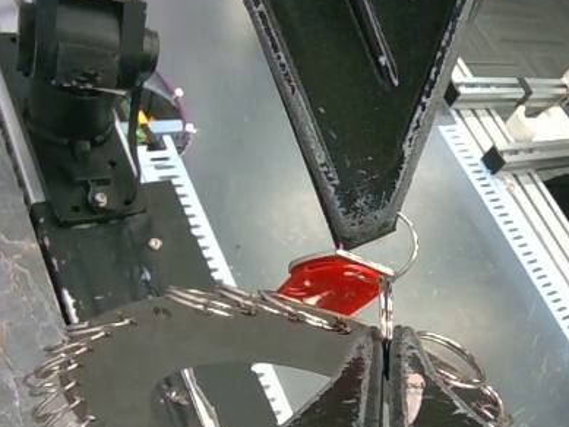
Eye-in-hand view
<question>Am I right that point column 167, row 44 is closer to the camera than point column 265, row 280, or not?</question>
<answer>no</answer>
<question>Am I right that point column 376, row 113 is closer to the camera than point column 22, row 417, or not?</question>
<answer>yes</answer>
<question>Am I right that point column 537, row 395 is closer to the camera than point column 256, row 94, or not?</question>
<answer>yes</answer>
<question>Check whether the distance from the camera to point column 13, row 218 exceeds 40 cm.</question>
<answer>yes</answer>
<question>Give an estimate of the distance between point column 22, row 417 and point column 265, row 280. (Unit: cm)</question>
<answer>20.9 cm</answer>
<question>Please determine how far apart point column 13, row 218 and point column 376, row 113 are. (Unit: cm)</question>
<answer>42.8 cm</answer>
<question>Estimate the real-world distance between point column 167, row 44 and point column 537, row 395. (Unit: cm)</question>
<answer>51.4 cm</answer>
